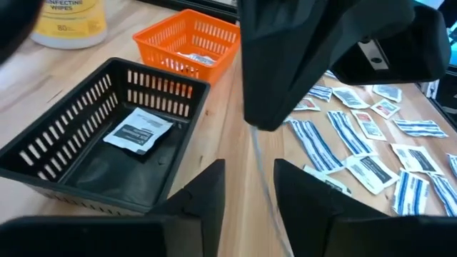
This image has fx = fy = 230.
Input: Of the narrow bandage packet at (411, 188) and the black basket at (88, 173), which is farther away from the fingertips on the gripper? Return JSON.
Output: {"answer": "narrow bandage packet"}
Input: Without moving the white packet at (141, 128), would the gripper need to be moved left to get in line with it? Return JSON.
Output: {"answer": true}
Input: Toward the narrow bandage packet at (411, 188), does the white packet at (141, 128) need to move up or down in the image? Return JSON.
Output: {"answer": "down"}
